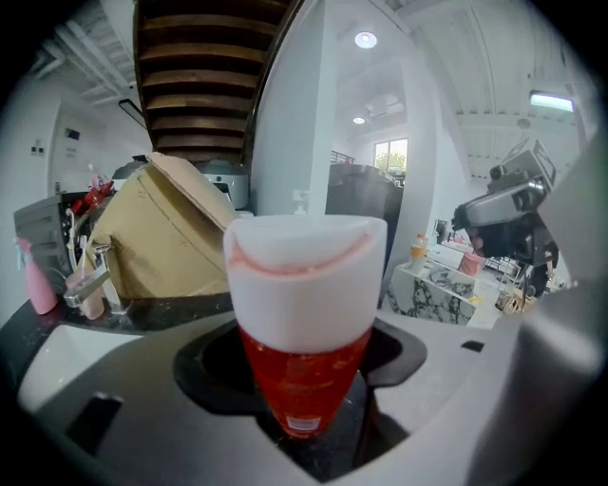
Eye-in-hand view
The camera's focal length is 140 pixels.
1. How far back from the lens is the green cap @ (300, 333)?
No green cap in this image.
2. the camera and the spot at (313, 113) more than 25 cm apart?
Yes.
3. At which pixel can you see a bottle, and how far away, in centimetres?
(305, 313), 5.6 cm
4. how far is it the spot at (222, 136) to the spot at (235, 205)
121.0 cm.
